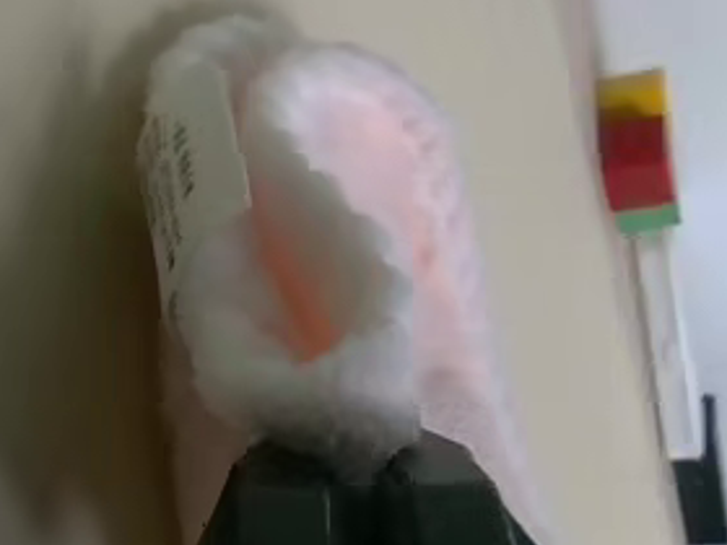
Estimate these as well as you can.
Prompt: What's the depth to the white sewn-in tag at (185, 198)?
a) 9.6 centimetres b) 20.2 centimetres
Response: a)

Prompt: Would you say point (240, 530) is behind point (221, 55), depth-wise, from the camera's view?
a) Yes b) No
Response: b)

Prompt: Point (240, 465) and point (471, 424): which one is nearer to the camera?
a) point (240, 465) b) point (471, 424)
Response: a)

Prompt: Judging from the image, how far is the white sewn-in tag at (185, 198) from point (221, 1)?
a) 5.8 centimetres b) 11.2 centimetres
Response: a)

